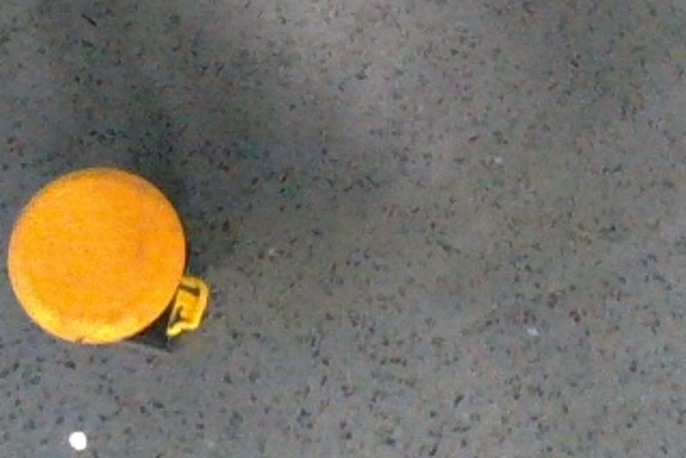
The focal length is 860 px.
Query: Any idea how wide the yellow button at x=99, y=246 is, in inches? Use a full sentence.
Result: The span of the yellow button at x=99, y=246 from edge to edge is 1.5 in.
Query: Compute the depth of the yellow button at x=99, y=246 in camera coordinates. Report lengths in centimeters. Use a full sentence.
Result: From where the picture was taken, the yellow button at x=99, y=246 is about 18.4 cm away.
